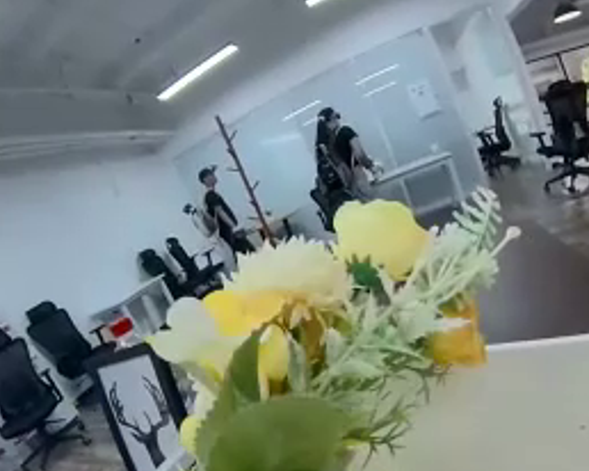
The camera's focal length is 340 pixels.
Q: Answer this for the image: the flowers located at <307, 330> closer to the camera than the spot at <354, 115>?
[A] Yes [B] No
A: A
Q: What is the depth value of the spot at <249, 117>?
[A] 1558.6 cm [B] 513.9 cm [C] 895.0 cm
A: B
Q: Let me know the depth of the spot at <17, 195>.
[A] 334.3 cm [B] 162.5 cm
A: A
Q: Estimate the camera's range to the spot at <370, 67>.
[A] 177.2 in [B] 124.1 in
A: A
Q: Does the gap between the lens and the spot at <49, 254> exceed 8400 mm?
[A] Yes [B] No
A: B
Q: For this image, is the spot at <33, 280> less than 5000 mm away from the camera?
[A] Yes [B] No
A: A
